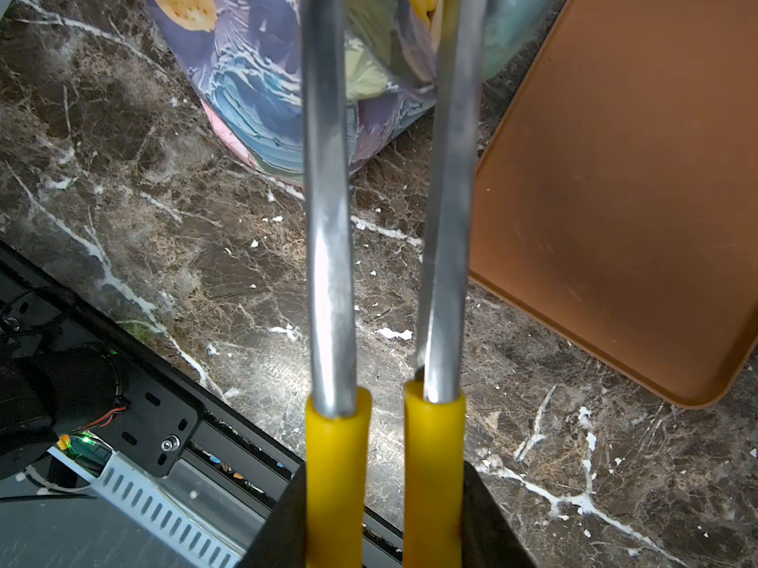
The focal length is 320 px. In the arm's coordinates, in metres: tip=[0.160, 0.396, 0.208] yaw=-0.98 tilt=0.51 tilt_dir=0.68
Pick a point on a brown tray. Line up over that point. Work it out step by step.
Brown tray: pixel (658, 174)
Going straight down, the gripper lands at: (383, 474)
Gap right in the picture ≈ 0.229 m
Gap up in the picture ≈ 0.156 m
Picture right, in the arm's axes = (cos(yaw), sin(yaw)) = (cos(-0.98), sin(-0.98)) = (0.557, -0.830)
Picture up, in the arm's axes = (-sin(yaw), cos(yaw)) = (0.830, 0.557)
Move = gap right × picture right + gap up × picture up = 0.229 × (0.557, -0.830) + 0.156 × (0.830, 0.557) = (0.257, -0.103) m
Goal = tip + move = (0.160, 0.396) + (0.257, -0.103) = (0.417, 0.293) m
Distance to move = √(0.257² + (-0.103)²) = 0.277 m
Lined up before the move (within 0.02 m)? 0.277 ≥ 0.02, so no
